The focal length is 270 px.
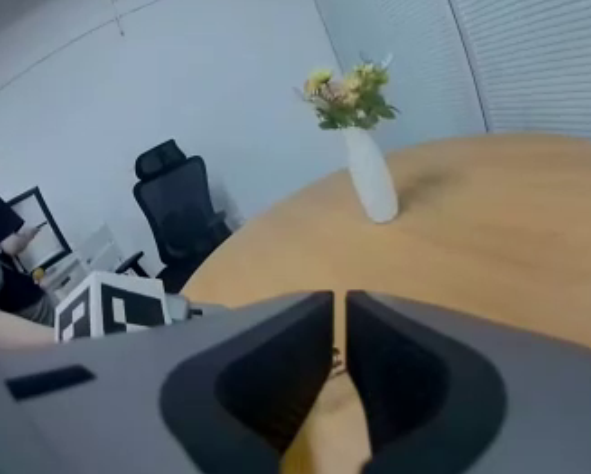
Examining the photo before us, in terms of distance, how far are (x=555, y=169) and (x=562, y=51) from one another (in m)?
0.37

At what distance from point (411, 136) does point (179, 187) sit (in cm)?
143.8

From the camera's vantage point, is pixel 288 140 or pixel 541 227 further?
pixel 288 140

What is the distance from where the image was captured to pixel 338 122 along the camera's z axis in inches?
18.08

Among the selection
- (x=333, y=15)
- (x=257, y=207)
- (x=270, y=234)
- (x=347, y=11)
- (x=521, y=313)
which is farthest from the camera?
(x=257, y=207)

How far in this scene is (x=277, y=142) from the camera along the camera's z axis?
1942 millimetres

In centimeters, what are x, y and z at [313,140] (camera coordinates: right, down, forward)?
(12.8, -72.4, 196.6)

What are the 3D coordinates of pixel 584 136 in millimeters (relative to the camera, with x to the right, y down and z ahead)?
(777, -215, 457)

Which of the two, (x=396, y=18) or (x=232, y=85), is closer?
(x=396, y=18)

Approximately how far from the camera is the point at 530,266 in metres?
0.28

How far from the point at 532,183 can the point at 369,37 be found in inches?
46.74

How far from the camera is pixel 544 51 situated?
16.65 inches

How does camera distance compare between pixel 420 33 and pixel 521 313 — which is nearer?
pixel 521 313

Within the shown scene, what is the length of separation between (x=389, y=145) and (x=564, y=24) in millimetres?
1259

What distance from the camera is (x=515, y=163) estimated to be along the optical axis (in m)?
0.46

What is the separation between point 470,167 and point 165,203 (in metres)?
1.71

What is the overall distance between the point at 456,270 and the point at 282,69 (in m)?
1.90

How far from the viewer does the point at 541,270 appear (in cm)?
26.6

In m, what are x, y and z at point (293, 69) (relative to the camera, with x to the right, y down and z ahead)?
(-0.044, -1.202, 1.736)

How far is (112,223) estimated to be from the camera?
2007 millimetres

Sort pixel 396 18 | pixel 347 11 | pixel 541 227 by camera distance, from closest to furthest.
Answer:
pixel 541 227, pixel 396 18, pixel 347 11

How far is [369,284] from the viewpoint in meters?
0.41

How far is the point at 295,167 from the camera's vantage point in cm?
203.5
